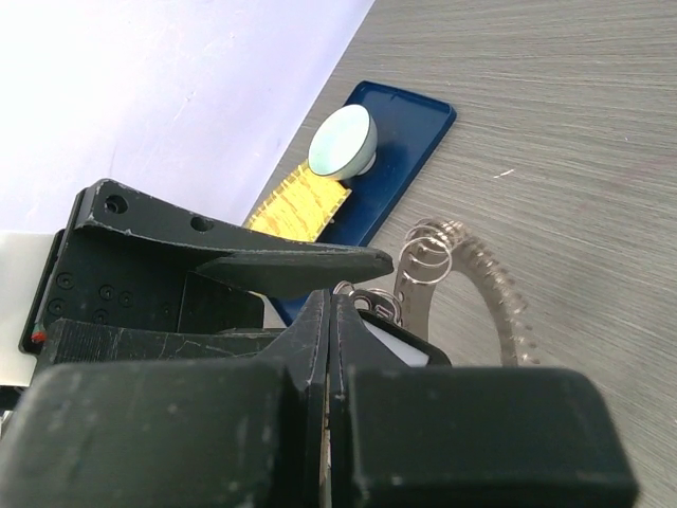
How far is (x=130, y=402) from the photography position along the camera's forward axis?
3.3 cm

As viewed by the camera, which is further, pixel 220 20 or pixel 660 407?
pixel 220 20

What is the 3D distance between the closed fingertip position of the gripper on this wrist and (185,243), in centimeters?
6.2

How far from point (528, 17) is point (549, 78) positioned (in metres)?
0.108

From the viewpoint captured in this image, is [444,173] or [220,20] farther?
[220,20]

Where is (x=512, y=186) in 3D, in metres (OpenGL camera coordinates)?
(0.180, 0.069, -0.430)

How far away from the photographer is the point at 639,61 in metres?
0.391

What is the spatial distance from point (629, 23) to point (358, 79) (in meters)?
0.383

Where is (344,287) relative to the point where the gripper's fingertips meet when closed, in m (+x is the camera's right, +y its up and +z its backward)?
(0.005, 0.002, -0.048)

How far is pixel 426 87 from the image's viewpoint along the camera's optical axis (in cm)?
57.0

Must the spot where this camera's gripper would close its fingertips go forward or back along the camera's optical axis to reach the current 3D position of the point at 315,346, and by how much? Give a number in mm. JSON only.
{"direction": "back", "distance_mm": 55}

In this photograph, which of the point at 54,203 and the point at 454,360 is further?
the point at 54,203

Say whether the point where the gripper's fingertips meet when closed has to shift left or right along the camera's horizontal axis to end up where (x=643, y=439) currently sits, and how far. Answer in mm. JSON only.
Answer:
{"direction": "right", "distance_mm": 218}

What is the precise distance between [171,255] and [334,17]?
755 mm

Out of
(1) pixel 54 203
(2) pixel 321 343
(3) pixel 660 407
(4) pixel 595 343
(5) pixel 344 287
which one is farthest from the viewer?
(1) pixel 54 203

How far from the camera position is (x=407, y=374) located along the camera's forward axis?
1.37 inches

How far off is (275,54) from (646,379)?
0.711 meters

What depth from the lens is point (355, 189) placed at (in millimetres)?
585

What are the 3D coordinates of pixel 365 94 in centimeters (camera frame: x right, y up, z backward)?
(4.0, 25.1, -65.4)

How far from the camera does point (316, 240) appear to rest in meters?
0.601

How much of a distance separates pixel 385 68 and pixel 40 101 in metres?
0.503

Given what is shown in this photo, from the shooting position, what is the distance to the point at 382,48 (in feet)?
2.212

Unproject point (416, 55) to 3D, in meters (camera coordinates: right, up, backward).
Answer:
(0.113, 0.293, -0.611)

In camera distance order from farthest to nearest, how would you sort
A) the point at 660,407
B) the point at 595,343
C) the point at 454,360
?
the point at 454,360 > the point at 595,343 > the point at 660,407

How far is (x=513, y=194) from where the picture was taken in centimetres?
42.6

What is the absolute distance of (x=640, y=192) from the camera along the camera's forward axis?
1.147 ft

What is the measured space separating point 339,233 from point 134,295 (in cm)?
42.1
